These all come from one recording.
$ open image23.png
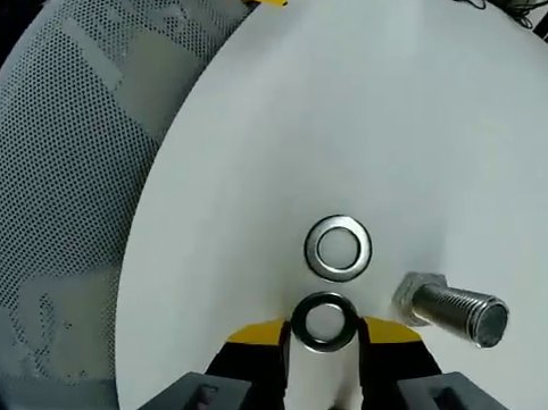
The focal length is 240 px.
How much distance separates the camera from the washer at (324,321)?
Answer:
Maybe 0.118 m.
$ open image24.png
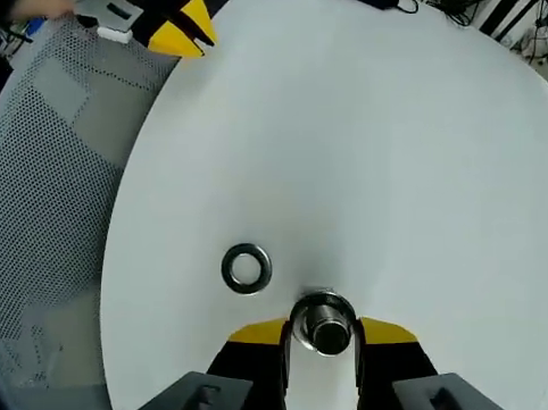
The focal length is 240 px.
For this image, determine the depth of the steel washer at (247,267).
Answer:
Maybe 0.165 m.
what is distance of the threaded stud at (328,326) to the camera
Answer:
Maybe 0.094 m.
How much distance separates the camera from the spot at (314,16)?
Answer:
It's about 0.216 m away.
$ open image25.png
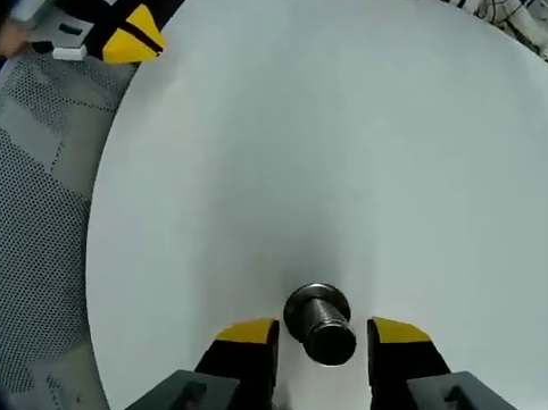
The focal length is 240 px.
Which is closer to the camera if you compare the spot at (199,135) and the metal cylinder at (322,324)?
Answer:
The metal cylinder at (322,324) is in front.
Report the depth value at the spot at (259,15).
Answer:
About 0.206 m.
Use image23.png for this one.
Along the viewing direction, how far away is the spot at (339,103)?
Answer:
That's 0.142 m.
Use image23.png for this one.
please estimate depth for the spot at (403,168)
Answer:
I'd estimate 0.127 m.
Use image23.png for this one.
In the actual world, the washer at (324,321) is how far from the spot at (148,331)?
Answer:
The distance is about 0.122 m.
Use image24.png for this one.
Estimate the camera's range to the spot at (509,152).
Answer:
Maybe 0.160 m.
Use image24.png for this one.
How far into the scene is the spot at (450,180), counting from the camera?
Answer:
Maybe 0.162 m.
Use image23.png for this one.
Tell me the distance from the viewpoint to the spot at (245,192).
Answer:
0.141 m or so.
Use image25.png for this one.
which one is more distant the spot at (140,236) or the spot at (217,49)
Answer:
The spot at (217,49), I'd say.
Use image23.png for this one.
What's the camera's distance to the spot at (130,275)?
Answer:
The camera is 0.146 m from the spot at (130,275).
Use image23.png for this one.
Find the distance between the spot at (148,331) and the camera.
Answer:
About 0.136 m from the camera.
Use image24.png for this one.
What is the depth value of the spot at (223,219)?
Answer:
0.173 m or so.
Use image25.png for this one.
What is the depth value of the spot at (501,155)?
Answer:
It's 0.147 m away.
